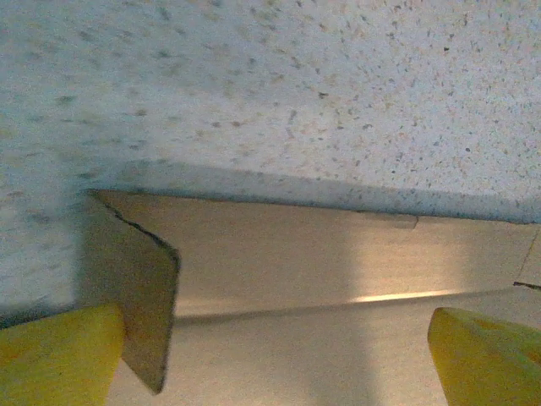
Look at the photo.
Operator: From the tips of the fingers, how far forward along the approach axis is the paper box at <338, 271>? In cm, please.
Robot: 6.8 cm.
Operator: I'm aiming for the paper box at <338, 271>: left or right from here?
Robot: Right.
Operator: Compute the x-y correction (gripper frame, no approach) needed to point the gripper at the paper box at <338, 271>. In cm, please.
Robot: Right by 3.2 cm / down by 3.5 cm.
